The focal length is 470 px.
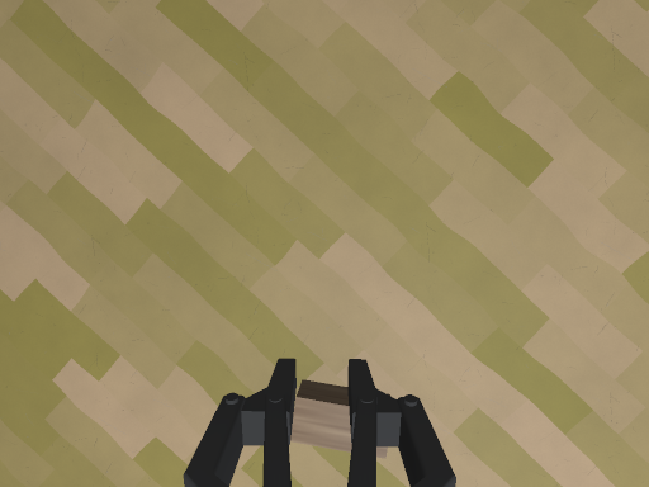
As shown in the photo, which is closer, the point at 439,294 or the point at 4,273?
the point at 439,294

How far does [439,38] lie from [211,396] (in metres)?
0.268

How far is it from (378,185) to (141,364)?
196 mm

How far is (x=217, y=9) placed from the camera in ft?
0.946

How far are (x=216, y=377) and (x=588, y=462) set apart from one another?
242mm

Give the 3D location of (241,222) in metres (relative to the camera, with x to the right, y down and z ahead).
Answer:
(-0.053, -0.013, 0.297)

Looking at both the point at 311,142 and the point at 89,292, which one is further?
the point at 89,292

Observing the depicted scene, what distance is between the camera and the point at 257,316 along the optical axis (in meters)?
0.301

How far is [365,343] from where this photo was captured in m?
0.296

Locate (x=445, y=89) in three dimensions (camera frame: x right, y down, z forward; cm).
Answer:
(7.3, -9.3, 28.0)

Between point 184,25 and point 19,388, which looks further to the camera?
point 19,388

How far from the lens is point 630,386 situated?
0.284 m

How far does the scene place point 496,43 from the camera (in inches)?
10.86

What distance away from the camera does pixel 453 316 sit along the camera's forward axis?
11.43 inches

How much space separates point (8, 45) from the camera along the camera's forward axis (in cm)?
30.2

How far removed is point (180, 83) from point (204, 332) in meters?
0.161

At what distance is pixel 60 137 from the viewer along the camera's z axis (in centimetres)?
30.3
